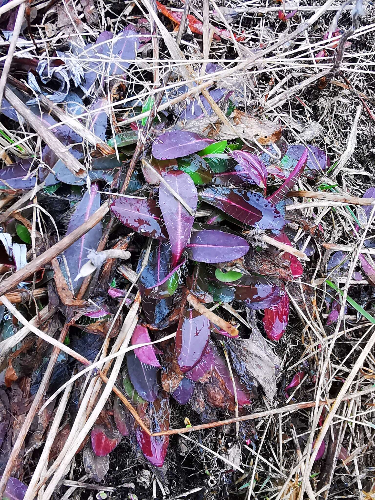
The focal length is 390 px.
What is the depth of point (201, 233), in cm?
20.5
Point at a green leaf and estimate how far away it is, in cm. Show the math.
Position in the image: (195, 169)
Opposite edges: (177, 158), (210, 181)
Apparent size = √((210 - 177)² + (181 - 158)²) = 40 px
Physical size ≈ 2.2 cm
Depth = focal length × physical size / apparent size = 390 × 2.2 / 40 = 21.5 cm
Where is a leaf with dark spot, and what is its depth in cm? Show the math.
Position in the image: (178, 211)
Opposite edges: (176, 265), (178, 170)
Apparent size = √((178 - 176)² + (265 - 170)²) = 95 px
Physical size ≈ 4.7 cm
Depth = focal length × physical size / apparent size = 390 × 4.7 / 95 = 19.3 cm
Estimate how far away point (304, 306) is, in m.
0.256
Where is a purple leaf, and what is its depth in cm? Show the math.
Position in the image: (87, 239)
Opposite edges: (74, 288), (94, 183)
Apparent size = √((94 - 74)² + (288 - 183)²) = 107 px
Physical size ≈ 5.4 cm
Depth = focal length × physical size / apparent size = 390 × 5.4 / 107 = 19.7 cm
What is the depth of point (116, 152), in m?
0.204
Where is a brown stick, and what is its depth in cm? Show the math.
Position in the image: (45, 134)
Opposite edges: (5, 87), (83, 175)
Apparent size = √((83 - 5)² + (175 - 87)²) = 118 px
Physical size ≈ 6.0 cm
Depth = focal length × physical size / apparent size = 390 × 6.0 / 118 = 19.8 cm
